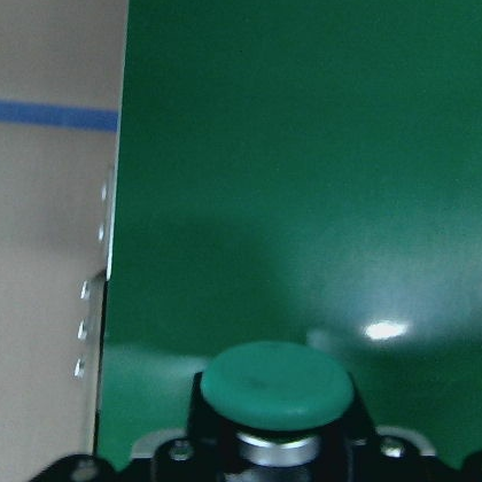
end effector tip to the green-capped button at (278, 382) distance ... 2.0 cm.
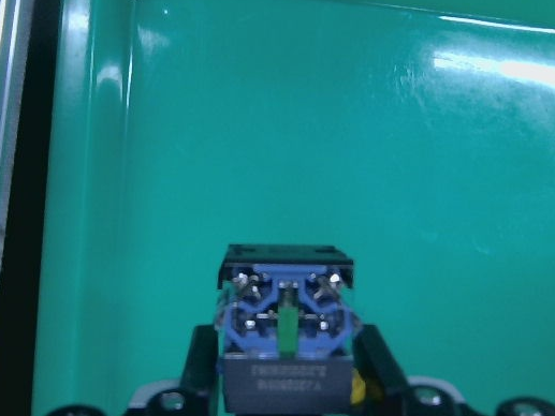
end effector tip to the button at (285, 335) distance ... 3.2 cm.
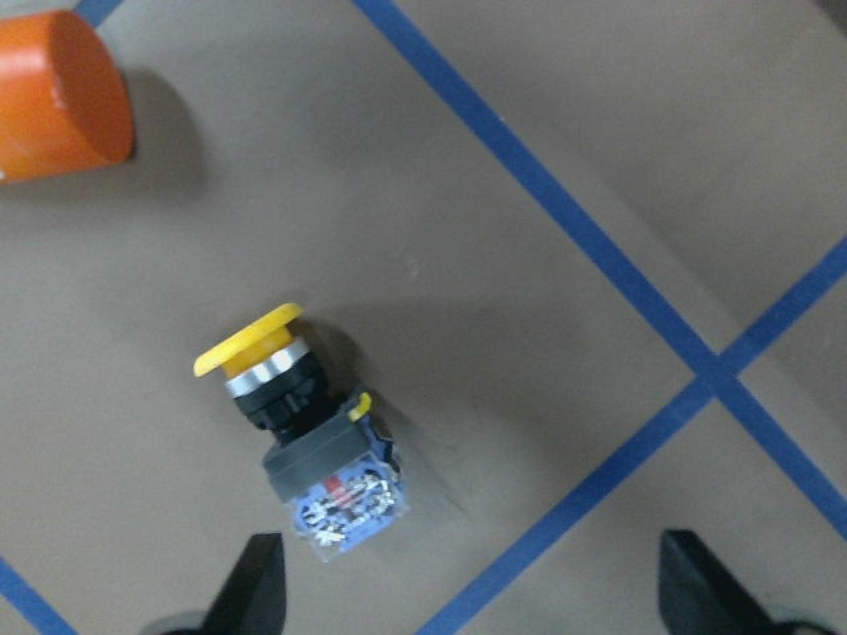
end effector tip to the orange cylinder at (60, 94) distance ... 16.6 cm.
